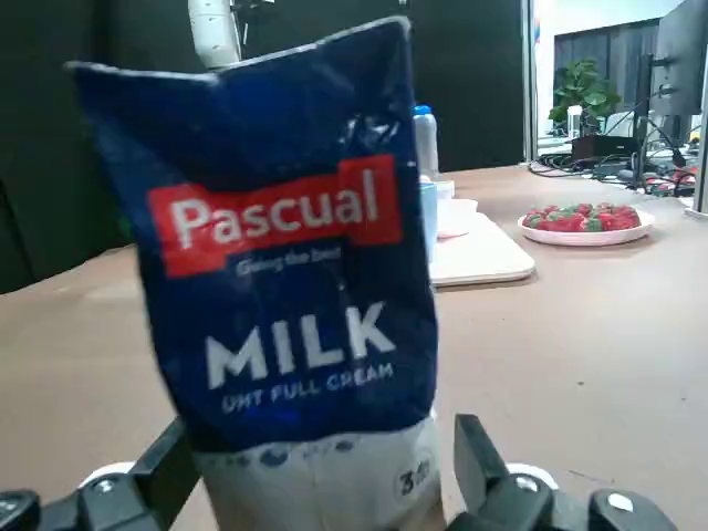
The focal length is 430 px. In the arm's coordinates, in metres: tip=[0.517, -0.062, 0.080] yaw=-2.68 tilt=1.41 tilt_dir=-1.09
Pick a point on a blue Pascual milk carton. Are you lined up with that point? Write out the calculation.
Blue Pascual milk carton: at (293, 277)
Where the gripper would land, going straight down: below the picture
Gap right in the picture ~ 0.002 m
Gap up in the picture ~ -0.040 m (measured parallel to the ground, though from here the point appears above the landing spot)
Picture right, in the arm's axes = (cos(yaw), sin(yaw)) = (cos(-2.68), sin(-2.68)) = (-0.895, -0.445)
Picture up, in the arm's axes = (-sin(yaw), cos(yaw)) = (0.445, -0.895)
Move = gap right * picture right + gap up * picture up = 0.002 * (-0.895, -0.445) + (-0.040) * (0.445, -0.895) = (-0.020, 0.035) m
Target = tip + move = (0.517, -0.062) + (-0.020, 0.035) = (0.497, -0.027) m
Length of the move = sqrt((-0.020)**2 + 0.035**2) = 0.040 m
Lined up (within 0.02 m)? 0.040 >= 0.02, so no
